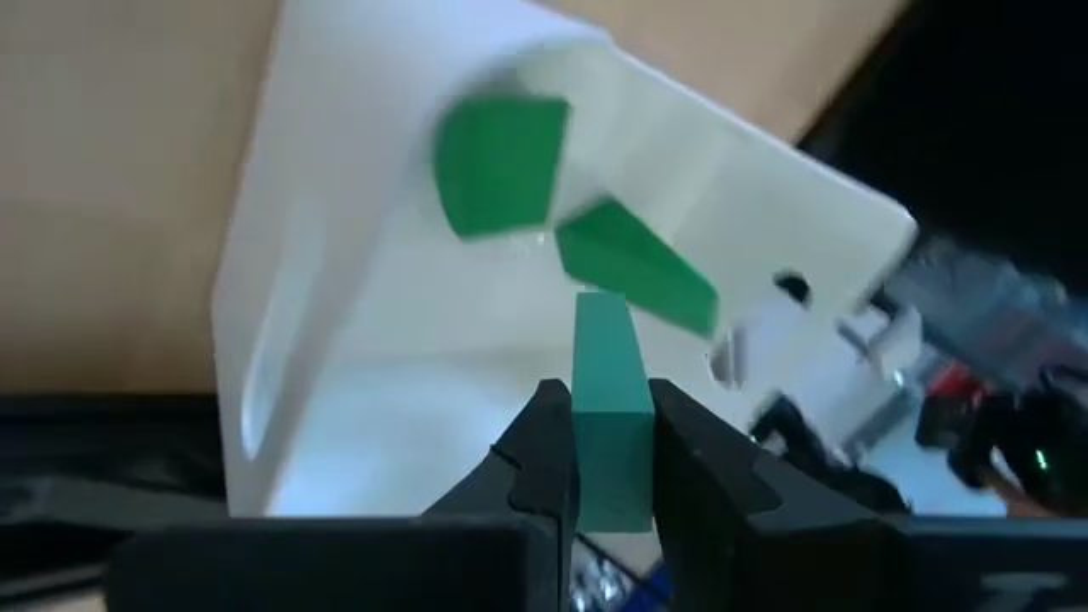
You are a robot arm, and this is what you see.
**Judging by the image, how wide do you think the green block is? Measure in m.**
~0.013 metres

**depth from camera for the green block
Measure in m.**
~0.086 metres

